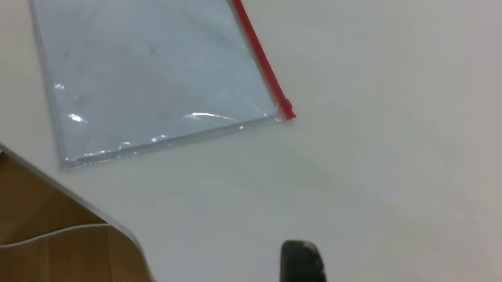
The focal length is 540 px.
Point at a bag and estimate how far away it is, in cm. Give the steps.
Pixel: (142, 43)
Opposite edges: (39, 56), (245, 11)
Apparent size = sqrt((245 - 39)^2 + (56 - 11)^2) = 211 px
Real size: about 23.5 cm
Depth = focal length * real size / apparent size = 540 * 23.5 / 211 = 60.1 cm
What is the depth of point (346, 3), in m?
0.66
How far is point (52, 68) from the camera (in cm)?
57.7
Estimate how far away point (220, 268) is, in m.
0.48
